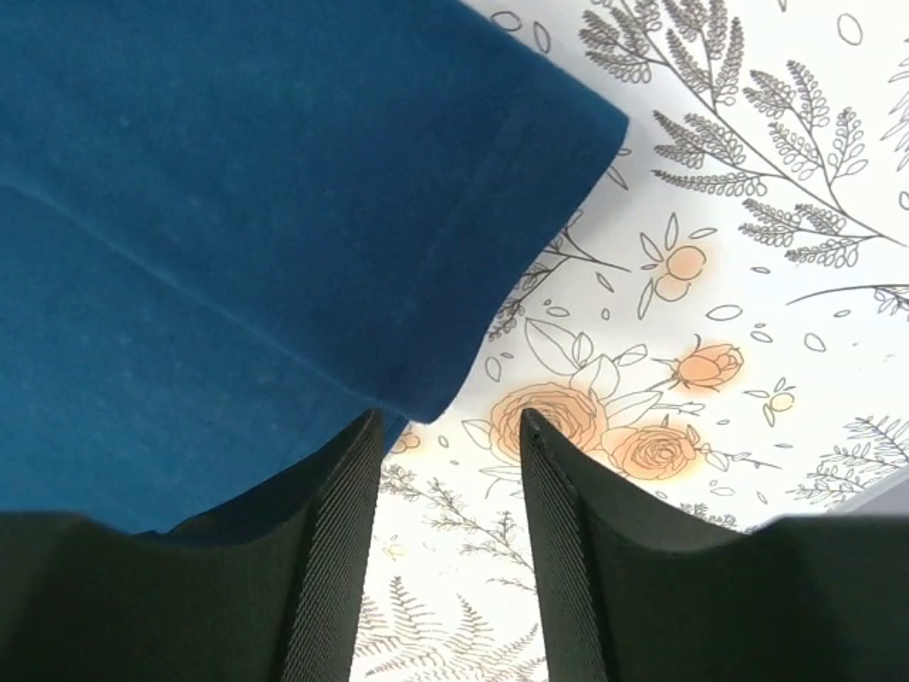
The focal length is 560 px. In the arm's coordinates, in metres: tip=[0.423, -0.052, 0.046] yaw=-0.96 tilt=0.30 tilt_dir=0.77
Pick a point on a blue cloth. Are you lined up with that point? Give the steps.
Blue cloth: at (276, 206)
Going straight down, the gripper lands at: (454, 369)
Gap right in the image ≈ -0.049 m
Gap up in the image ≈ 0.047 m
Image right, in the arm's axes = (cos(yaw), sin(yaw)) = (cos(-0.96), sin(-0.96)) = (0.574, -0.819)
Image up, in the arm's axes = (-sin(yaw), cos(yaw)) = (0.819, 0.574)
Move = gap right × image right + gap up × image up = -0.049 × (0.574, -0.819) + 0.047 × (0.819, 0.574) = (0.010, 0.067) m
New position = tip + move = (0.423, -0.052) + (0.010, 0.067) = (0.433, 0.015) m
Length of the move = √(0.010² + 0.067²) = 0.068 m
Lined up (within 0.02 m)? 0.068 ≥ 0.02, so no
